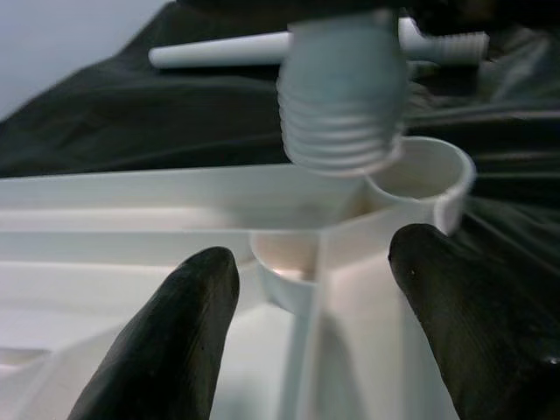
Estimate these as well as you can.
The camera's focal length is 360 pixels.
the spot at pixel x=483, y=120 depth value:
26.3 centimeters.
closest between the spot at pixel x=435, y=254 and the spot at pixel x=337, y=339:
The spot at pixel x=435, y=254.
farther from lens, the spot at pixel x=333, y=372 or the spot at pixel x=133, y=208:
The spot at pixel x=133, y=208.
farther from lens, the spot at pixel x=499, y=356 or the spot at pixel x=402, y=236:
The spot at pixel x=402, y=236.
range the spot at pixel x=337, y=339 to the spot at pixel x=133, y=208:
17.7 centimeters.
